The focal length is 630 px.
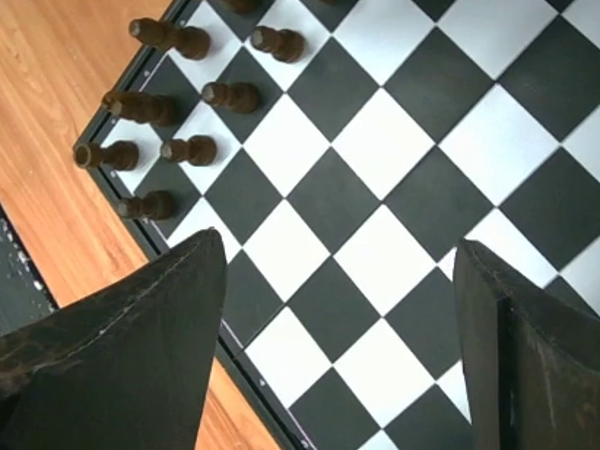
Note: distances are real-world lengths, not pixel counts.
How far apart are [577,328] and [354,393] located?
8.42 inches

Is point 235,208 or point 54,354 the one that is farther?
point 235,208

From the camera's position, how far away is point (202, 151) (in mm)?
317

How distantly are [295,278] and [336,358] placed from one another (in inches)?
1.64

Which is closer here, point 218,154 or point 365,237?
point 365,237

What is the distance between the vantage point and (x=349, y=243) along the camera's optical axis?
285 mm

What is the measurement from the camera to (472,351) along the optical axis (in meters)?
0.119

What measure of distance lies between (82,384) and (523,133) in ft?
0.671

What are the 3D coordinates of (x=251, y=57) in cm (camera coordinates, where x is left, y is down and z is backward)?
(2.3, -8.2, -30.6)

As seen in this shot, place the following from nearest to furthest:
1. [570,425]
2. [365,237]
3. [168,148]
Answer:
[570,425]
[365,237]
[168,148]

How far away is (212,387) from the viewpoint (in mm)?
362

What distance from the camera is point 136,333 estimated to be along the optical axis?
0.097m

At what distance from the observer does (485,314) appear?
0.351 ft

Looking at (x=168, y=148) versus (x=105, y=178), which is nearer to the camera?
(x=168, y=148)

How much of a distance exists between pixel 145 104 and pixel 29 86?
152 mm

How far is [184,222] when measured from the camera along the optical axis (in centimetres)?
33.6

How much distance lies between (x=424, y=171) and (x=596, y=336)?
185 mm

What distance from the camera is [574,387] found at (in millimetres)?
63

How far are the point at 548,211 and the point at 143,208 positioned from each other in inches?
7.83

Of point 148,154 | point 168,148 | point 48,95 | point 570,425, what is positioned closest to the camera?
point 570,425

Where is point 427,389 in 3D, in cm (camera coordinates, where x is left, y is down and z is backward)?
(-5.5, 7.0, -27.1)

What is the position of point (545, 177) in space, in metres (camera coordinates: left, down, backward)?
(-0.096, -0.018, -0.237)

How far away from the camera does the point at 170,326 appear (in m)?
0.112
